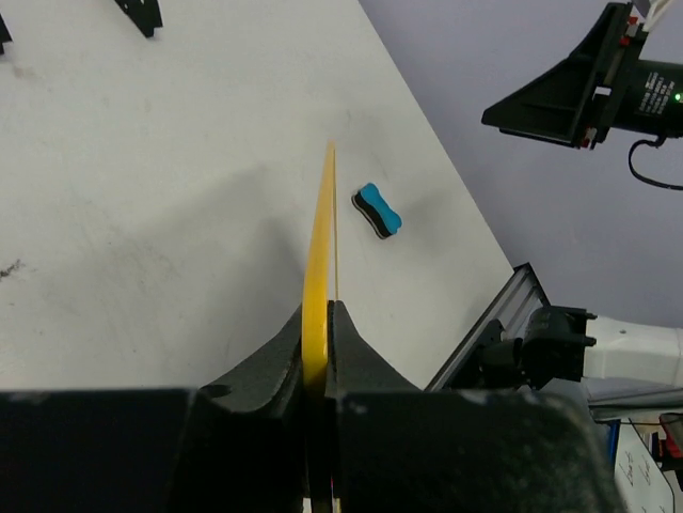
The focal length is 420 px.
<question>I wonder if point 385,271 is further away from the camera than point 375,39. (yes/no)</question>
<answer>No</answer>
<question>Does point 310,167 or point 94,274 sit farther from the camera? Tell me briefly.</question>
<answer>Between point 310,167 and point 94,274, the one lying at greater depth is point 310,167.</answer>
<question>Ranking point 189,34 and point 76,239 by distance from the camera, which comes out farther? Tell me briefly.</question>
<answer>Of point 189,34 and point 76,239, the more distant from the viewpoint is point 189,34.</answer>
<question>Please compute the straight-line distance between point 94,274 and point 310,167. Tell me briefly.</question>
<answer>distance from point 94,274 to point 310,167 is roughly 27.9 centimeters</answer>
